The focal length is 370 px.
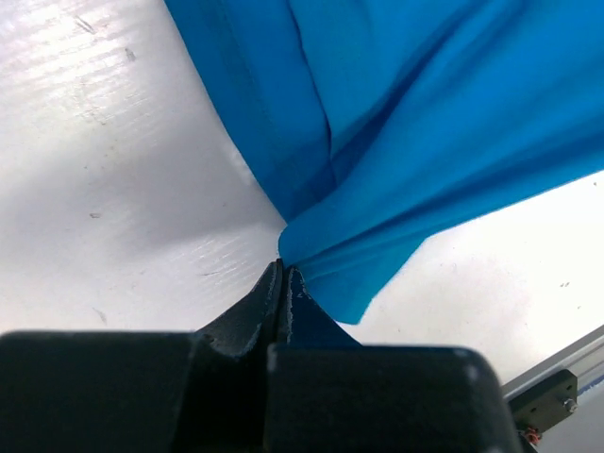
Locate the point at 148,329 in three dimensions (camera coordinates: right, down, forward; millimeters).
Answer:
(-77, 51, 187)

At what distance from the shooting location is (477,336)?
278mm

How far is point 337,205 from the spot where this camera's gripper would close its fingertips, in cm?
3.6

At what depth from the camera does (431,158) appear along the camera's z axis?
0.164 metres

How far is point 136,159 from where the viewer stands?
0.149 metres

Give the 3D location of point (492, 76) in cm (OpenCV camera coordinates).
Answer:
(8.3, -6.6, 15.9)

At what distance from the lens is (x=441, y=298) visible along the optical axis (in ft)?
0.805

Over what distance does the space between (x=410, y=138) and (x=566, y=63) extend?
8.3cm

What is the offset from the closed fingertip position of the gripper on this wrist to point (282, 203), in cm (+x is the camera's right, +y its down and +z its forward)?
(-0.3, -3.0, 2.9)

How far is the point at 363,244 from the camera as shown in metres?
0.171

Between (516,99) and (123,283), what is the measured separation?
7.87 inches

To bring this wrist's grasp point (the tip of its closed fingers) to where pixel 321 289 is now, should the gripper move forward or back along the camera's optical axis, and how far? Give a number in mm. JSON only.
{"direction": "forward", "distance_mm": 29}

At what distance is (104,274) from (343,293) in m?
0.113

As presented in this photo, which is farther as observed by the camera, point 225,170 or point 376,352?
point 225,170

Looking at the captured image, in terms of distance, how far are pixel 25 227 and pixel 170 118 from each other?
7.4cm

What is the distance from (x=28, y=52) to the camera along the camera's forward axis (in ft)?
0.407

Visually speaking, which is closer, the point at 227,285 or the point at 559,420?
the point at 227,285

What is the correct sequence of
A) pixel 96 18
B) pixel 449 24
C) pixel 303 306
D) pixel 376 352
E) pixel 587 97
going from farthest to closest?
1. pixel 587 97
2. pixel 449 24
3. pixel 96 18
4. pixel 303 306
5. pixel 376 352

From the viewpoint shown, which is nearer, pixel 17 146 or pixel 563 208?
pixel 17 146

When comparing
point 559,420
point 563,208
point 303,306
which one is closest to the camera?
point 303,306

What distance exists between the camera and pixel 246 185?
0.169 m

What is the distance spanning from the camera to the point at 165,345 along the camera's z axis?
33 mm

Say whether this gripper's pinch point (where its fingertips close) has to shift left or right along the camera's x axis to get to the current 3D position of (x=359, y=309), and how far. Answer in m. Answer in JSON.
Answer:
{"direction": "right", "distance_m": 0.037}

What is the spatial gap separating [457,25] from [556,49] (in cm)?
5.0

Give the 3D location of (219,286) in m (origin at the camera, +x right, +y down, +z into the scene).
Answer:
(-0.041, 0.029, 0.188)

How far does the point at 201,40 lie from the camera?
13.6cm
